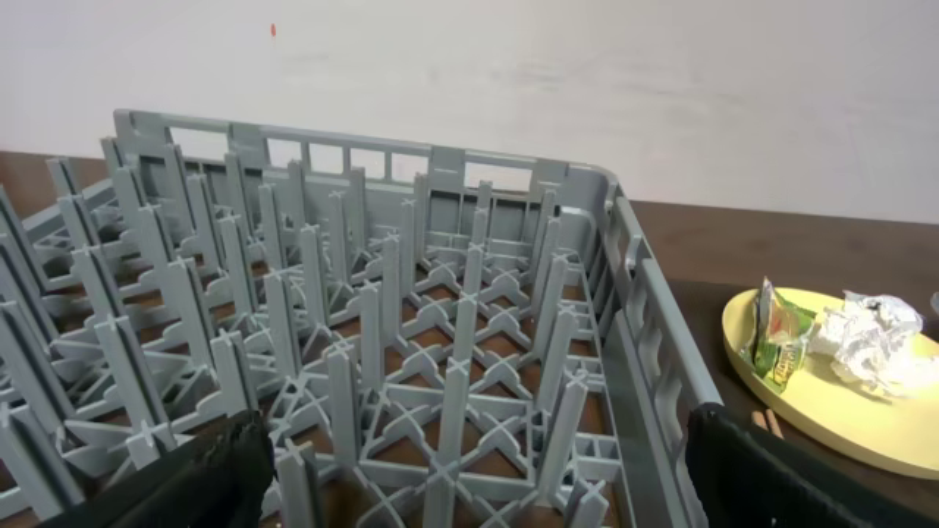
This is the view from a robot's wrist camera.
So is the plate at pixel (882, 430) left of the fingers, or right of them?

Easy: right.

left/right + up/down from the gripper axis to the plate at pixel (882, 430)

Go 10.9 inches right and 6.6 inches down.

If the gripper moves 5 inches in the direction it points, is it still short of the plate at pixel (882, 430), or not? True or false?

true

